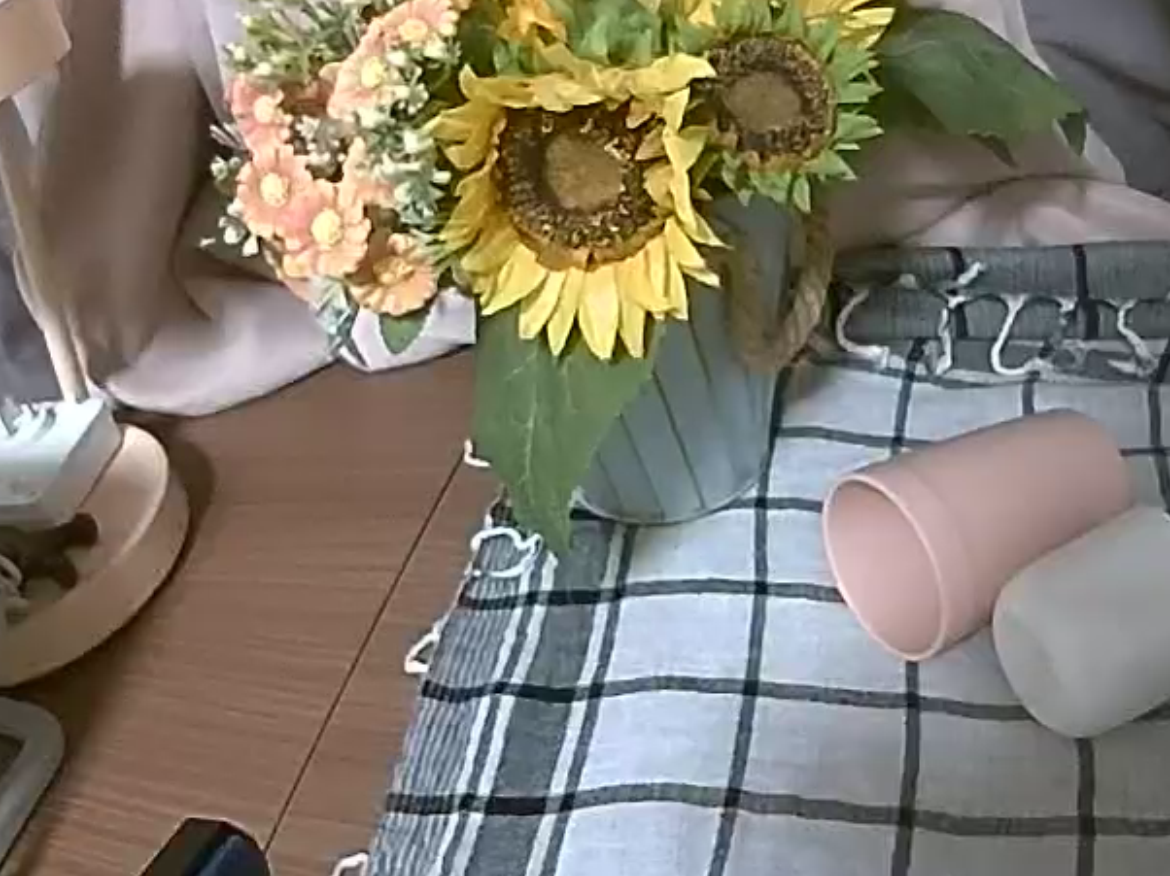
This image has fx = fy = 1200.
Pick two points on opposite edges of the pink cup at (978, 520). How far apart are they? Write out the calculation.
Real size ≈ 12.1 cm
Edge pixels: (840, 590), (1118, 451)
Size in the image = √((1118 - 840)² + (590 - 451)²) = 311 px
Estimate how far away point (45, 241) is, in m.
0.57
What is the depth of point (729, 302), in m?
0.45
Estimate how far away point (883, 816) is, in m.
0.39
